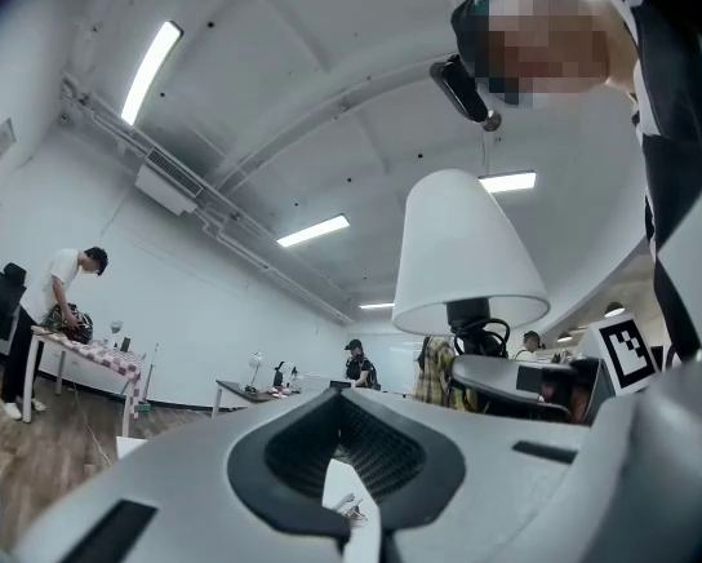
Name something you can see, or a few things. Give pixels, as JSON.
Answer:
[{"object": "lamp", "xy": [470, 260]}, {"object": "person", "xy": [58, 310]}]

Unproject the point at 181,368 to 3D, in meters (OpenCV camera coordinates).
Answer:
(-2.605, 1.304, 2.200)

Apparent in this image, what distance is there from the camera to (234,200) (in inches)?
119.73

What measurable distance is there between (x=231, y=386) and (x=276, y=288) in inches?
111.86

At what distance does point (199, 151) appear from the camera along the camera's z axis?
200.0 cm

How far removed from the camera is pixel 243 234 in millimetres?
3399

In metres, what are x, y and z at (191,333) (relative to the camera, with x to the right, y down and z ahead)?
(-2.527, 0.796, 2.466)

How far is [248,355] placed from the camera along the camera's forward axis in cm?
329.2

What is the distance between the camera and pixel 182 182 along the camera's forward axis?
191.2 cm

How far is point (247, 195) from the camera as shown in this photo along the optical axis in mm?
2981

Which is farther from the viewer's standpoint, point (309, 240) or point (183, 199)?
point (309, 240)

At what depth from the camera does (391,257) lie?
4527mm

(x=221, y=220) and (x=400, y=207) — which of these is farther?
(x=400, y=207)

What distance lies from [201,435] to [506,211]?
13.498ft

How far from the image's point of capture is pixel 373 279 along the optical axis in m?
5.60

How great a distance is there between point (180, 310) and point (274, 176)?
2.54 meters

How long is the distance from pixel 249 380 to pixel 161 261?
232.0 cm

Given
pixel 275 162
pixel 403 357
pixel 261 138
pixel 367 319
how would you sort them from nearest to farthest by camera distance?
pixel 261 138 < pixel 275 162 < pixel 403 357 < pixel 367 319
